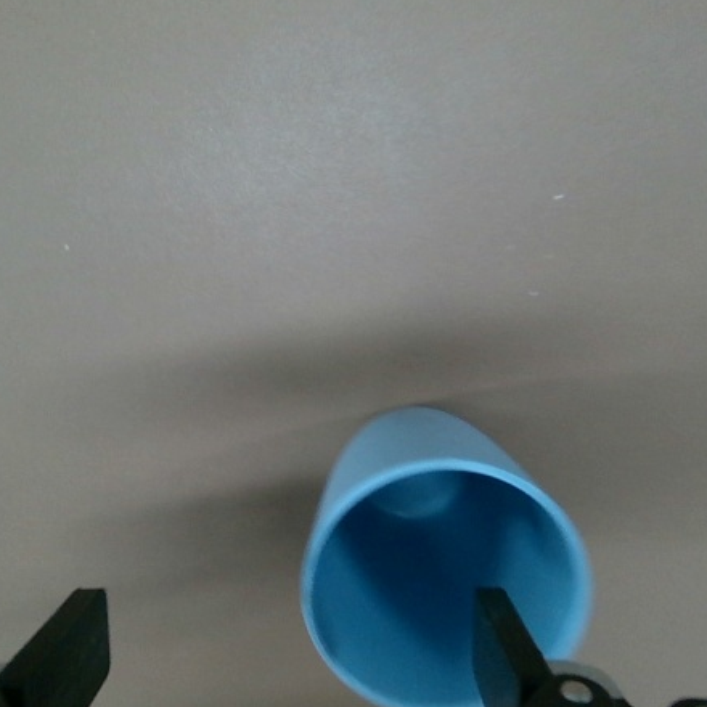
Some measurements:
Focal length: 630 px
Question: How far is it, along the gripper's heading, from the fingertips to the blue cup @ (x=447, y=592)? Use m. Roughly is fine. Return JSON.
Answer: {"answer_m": 0.07}

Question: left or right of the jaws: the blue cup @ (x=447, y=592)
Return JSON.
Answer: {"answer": "right"}

